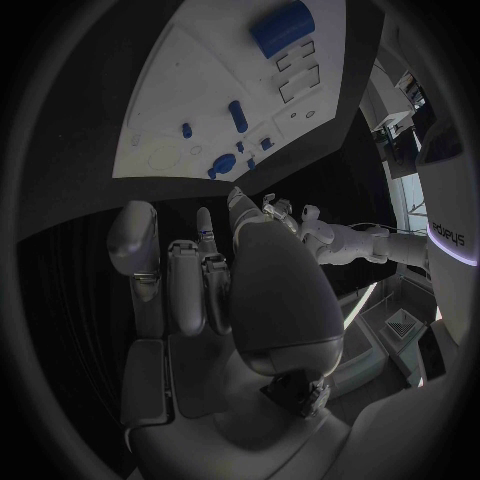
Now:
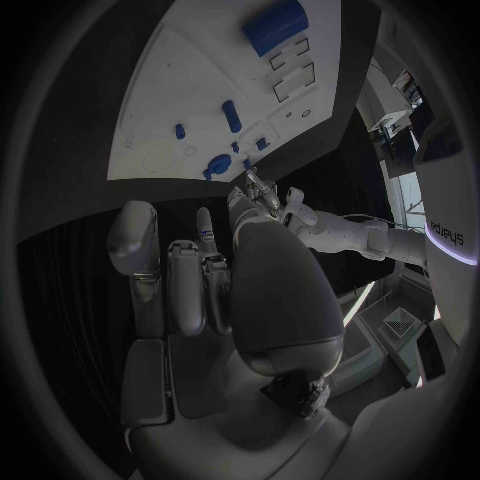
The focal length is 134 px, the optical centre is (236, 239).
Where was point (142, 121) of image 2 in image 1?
[149, 119]
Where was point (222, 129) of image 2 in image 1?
[228, 129]
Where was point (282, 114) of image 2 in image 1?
[287, 114]
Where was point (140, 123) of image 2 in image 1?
[147, 121]
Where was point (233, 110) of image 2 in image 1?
[239, 110]
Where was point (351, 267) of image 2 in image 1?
[353, 268]
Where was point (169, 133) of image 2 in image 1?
[176, 132]
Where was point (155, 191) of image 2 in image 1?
[160, 190]
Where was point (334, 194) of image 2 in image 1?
[337, 194]
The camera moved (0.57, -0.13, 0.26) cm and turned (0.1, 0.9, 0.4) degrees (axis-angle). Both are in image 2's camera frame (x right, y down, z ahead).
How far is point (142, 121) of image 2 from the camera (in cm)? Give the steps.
In image 1: (149, 119)
Lens distortion: too large to triangulate
Estimated depth ≈ 11.5 cm
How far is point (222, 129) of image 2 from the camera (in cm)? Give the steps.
In image 1: (228, 129)
Lens distortion: too large to triangulate
Estimated depth ≈ 20.7 cm
